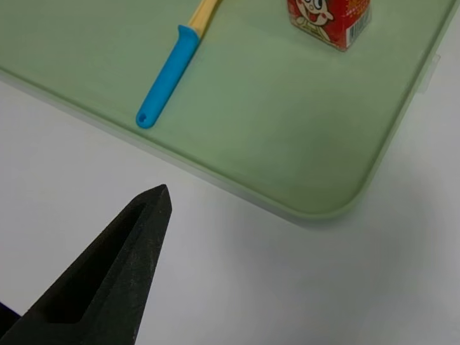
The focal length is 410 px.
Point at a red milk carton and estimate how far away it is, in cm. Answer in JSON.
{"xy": [329, 7], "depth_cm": 24.7}
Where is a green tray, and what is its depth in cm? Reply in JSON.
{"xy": [284, 112], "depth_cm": 27.8}
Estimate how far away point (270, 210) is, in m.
0.266
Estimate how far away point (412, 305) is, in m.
0.238
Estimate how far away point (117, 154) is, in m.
0.295
